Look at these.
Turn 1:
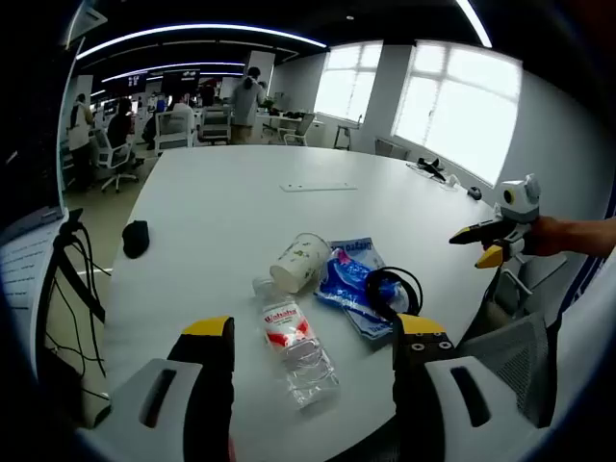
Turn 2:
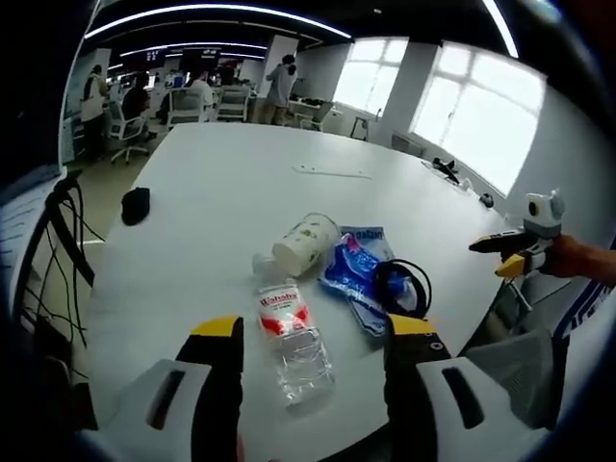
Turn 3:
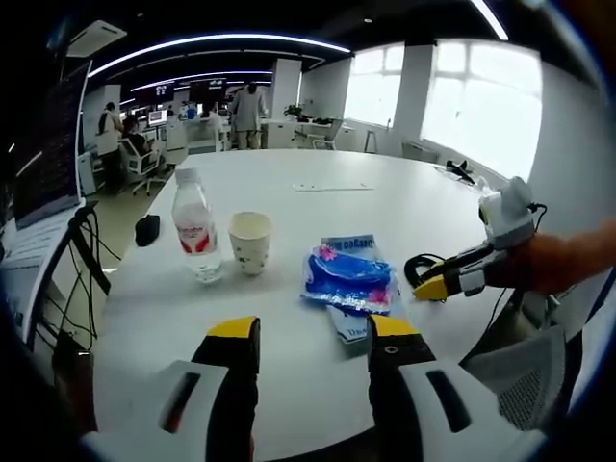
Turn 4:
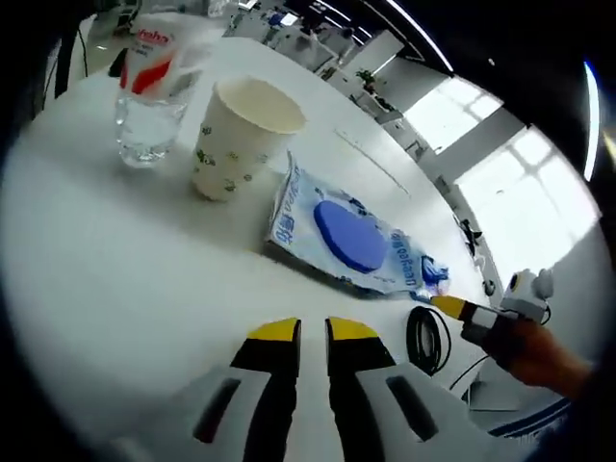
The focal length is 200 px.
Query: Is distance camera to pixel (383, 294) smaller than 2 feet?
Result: yes
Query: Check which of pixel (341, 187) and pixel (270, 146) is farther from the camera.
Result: pixel (341, 187)
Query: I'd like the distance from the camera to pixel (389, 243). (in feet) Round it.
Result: 1 foot
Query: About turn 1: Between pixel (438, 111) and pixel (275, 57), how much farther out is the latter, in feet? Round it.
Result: 8 feet
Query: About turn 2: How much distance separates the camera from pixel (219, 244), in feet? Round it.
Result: 1 foot
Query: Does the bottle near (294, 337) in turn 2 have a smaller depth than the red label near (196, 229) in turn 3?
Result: yes
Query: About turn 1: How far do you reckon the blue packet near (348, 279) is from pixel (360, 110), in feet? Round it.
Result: 13 feet
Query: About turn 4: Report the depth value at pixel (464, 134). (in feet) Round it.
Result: 8 feet
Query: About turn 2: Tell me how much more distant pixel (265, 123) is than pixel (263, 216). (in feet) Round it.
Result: 8 feet
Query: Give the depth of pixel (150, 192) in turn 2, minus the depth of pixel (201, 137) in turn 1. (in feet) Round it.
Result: -7 feet
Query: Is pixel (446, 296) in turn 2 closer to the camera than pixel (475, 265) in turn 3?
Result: no
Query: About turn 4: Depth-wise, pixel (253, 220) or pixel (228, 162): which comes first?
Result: pixel (228, 162)
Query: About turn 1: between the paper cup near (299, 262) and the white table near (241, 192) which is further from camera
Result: the white table
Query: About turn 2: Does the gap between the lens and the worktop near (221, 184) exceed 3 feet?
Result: no
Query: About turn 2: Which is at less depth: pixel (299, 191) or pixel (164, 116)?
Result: pixel (299, 191)
